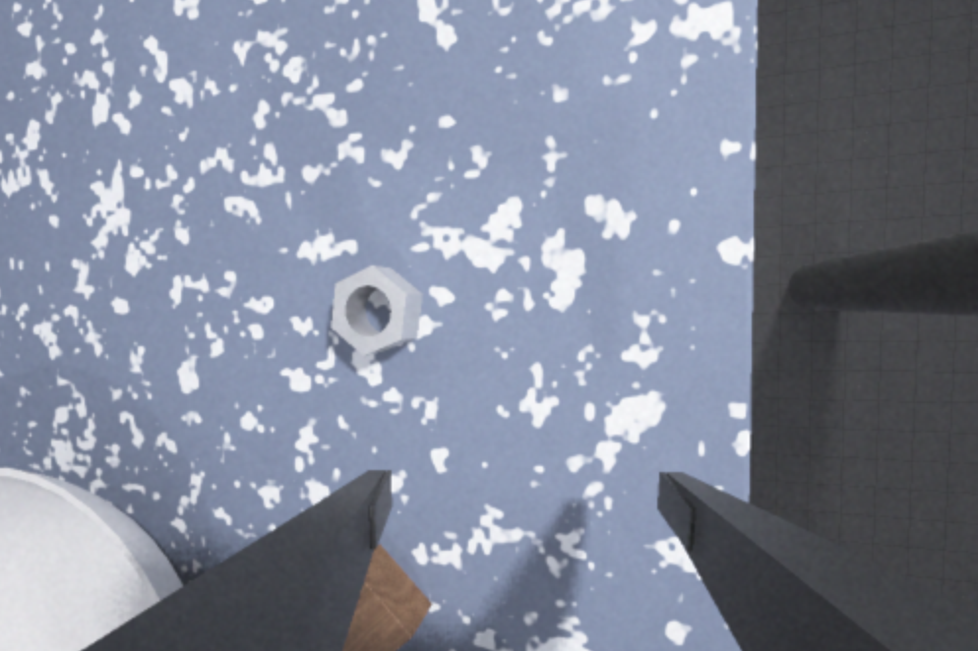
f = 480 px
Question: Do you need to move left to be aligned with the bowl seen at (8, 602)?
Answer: Yes

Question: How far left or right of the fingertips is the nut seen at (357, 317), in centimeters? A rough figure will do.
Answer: 5 centimeters to the left

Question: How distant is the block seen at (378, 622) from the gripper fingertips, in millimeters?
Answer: 85 millimeters

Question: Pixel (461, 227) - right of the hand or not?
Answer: No

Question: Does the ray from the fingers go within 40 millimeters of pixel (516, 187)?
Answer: No

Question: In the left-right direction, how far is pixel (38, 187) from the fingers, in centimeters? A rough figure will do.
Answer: 20 centimeters to the left

